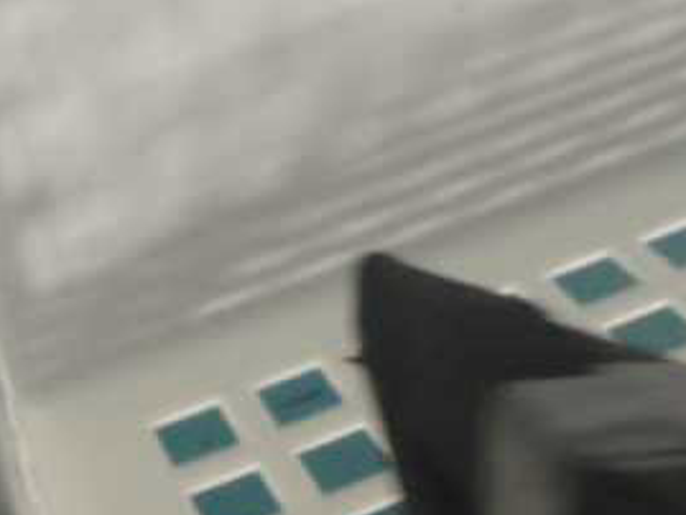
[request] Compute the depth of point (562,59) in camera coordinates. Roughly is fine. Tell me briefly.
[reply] Point (562,59) lies at roughly 0.25 m from the camera.
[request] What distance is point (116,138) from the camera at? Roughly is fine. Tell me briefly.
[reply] Judging by eye, point (116,138) is 0.23 m from the camera.
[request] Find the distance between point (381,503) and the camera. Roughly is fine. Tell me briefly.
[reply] The camera is separated from point (381,503) by 0.21 m.
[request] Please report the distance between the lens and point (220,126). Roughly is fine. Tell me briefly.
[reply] In camera coordinates, point (220,126) has a depth of 0.23 m.
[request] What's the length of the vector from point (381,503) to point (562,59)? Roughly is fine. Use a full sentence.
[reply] A string stretched from point (381,503) to point (562,59) would measure 0.08 m.
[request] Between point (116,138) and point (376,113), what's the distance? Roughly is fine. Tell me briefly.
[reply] Point (116,138) and point (376,113) sit about 0.04 m from each other.
